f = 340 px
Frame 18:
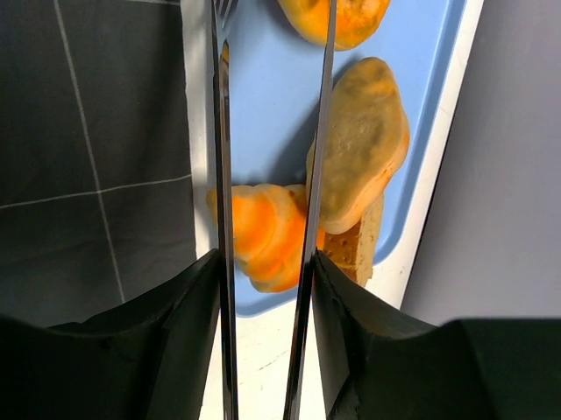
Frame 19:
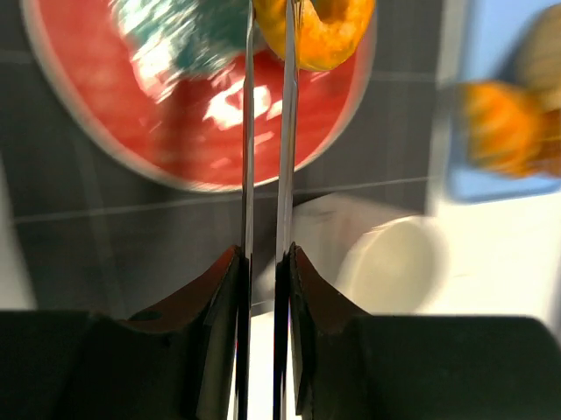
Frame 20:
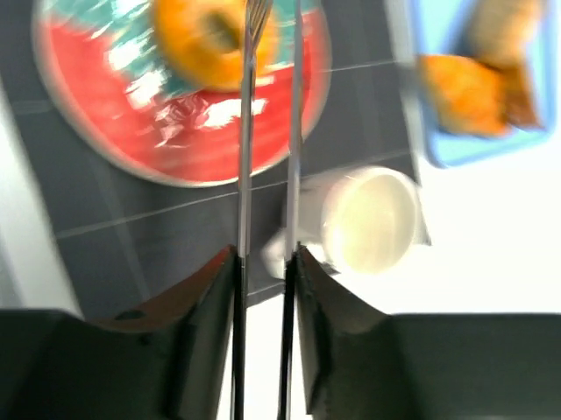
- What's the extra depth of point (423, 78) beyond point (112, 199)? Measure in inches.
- About 2.9 inches.
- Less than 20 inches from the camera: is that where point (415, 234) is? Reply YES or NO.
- YES
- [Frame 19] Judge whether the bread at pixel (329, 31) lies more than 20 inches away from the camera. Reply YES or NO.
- NO
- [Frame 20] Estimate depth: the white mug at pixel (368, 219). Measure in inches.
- It's about 9.9 inches away.
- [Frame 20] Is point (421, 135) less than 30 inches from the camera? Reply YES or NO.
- YES
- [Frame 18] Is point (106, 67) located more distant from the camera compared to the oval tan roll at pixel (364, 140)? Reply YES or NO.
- NO
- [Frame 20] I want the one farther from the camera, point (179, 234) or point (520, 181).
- Point (520, 181), I'd say.
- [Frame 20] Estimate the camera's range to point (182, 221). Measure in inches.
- Somewhere near 11.9 inches.
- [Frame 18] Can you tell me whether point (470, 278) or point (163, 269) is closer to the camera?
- Point (163, 269) is the nearer one.
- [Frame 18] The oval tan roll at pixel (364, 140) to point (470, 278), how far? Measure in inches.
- ~11.9 inches
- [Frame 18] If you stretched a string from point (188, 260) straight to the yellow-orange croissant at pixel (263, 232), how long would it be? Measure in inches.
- They're about 2.6 inches apart.
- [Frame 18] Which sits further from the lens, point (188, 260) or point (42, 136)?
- It would be point (188, 260).
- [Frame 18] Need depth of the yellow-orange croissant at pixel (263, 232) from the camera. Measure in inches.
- Depth: 8.5 inches.
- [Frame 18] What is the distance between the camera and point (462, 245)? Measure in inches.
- The depth is 16.7 inches.
